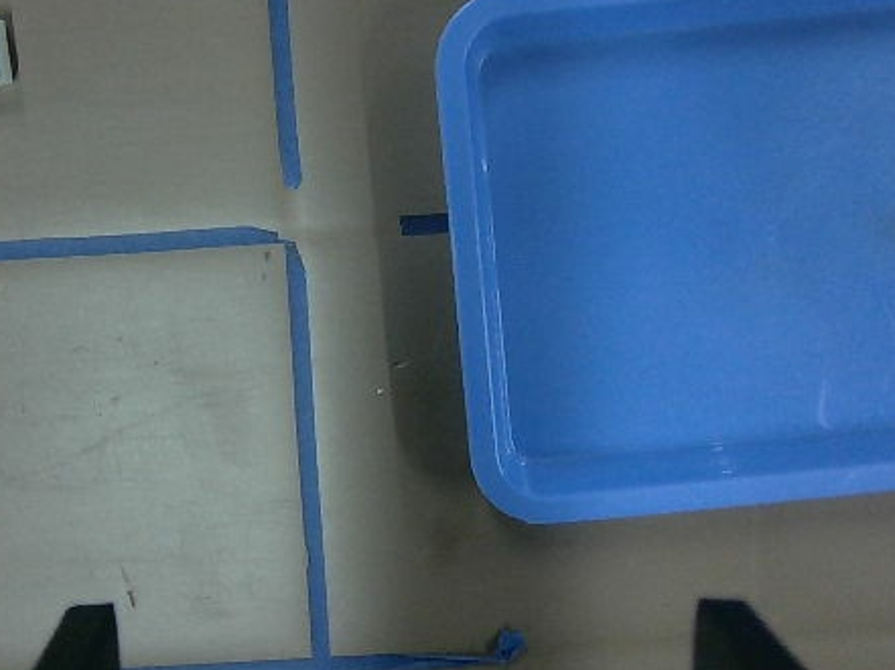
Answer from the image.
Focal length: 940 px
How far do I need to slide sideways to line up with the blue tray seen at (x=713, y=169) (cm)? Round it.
Right: 18cm.
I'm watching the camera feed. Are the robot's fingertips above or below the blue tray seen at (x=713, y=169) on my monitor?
Below.
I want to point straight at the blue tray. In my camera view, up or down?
Up.
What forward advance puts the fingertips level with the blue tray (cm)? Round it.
Around 34cm.
